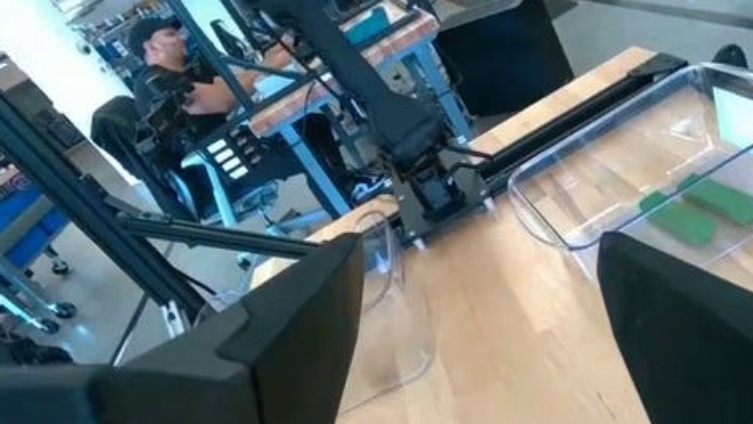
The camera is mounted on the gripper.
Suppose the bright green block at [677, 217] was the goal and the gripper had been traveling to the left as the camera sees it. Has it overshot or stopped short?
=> overshot
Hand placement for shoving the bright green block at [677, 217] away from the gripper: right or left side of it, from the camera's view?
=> left
